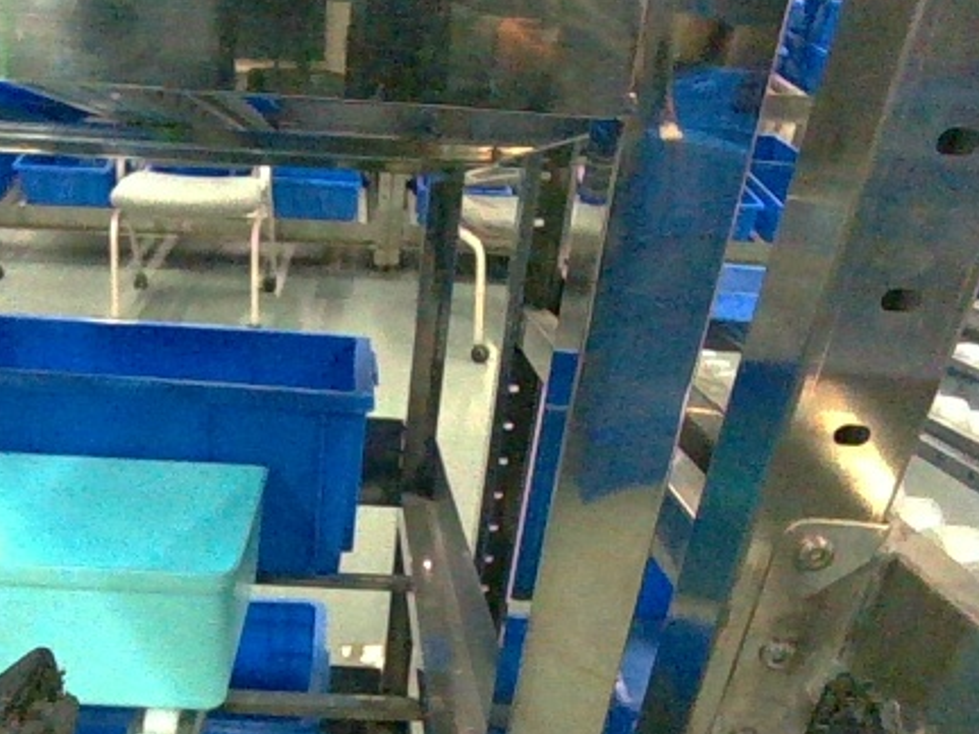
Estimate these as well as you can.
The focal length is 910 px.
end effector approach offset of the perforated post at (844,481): 20.8 cm
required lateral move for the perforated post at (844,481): Right
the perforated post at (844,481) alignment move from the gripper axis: Right: 16.1 cm / down: 9.5 cm
